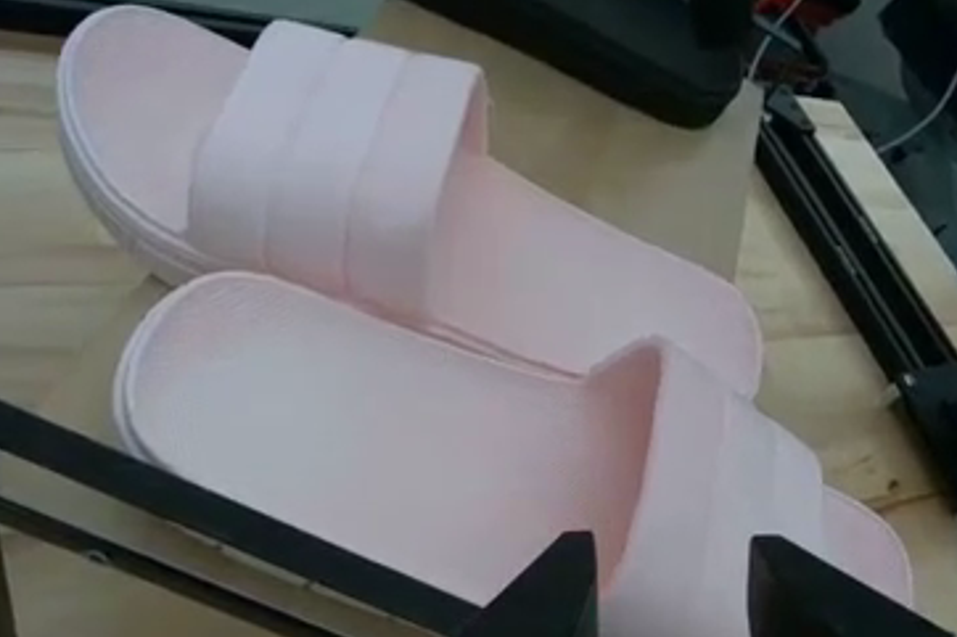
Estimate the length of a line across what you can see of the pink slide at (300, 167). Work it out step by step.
Real size: about 20.4 cm
Opposite edges: (61, 113), (664, 251)
Size in pixels = sqrt((664 - 61)^2 + (251 - 113)^2) = 619 px
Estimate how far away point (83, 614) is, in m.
0.34
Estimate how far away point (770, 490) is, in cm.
25.9
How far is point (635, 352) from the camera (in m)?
0.26
